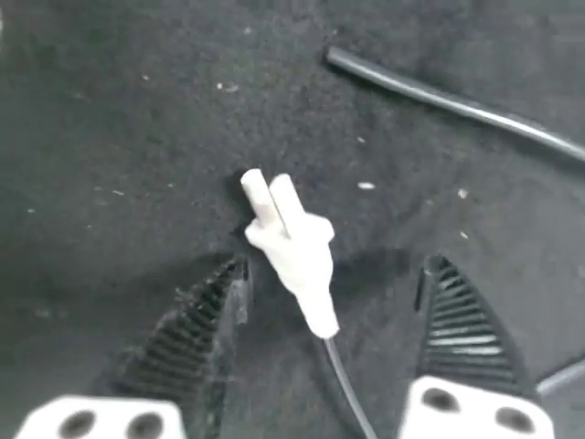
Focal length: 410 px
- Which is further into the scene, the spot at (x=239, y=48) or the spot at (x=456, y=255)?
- The spot at (x=456, y=255).
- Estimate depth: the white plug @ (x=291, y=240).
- About 4.4 in.
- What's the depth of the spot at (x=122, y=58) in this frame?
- About 3.9 in.
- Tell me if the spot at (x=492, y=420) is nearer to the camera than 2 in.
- No.
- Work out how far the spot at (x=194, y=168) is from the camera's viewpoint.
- About 4.4 in.
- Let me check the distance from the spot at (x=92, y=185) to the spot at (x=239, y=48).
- About 2.1 in.
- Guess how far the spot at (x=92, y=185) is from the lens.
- About 4.4 in.
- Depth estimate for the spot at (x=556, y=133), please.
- About 4.6 in.
